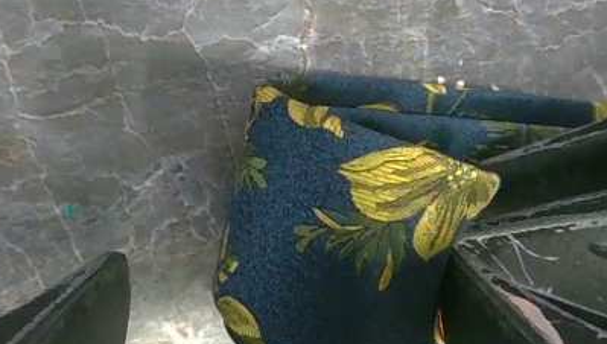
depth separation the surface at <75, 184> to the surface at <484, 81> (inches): 2.0
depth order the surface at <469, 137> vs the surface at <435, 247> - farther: surface at <469, 137>
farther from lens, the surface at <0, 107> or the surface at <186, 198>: surface at <186, 198>
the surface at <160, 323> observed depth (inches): 6.4
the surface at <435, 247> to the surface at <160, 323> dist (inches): 2.8
